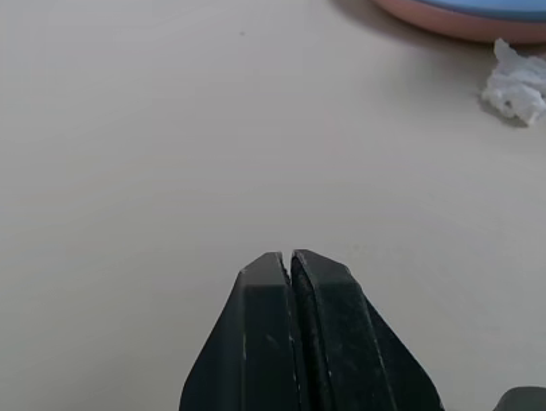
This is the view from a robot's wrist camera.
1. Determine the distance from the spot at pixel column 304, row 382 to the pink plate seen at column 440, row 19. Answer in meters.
0.343 meters
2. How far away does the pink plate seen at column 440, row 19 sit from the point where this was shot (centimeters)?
35.8 centimeters
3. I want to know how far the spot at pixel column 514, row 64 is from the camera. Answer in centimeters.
33.1 centimeters
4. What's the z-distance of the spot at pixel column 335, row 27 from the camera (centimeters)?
37.8 centimeters
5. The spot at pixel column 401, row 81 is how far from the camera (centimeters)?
32.9 centimeters
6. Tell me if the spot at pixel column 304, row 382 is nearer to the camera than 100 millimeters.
Yes
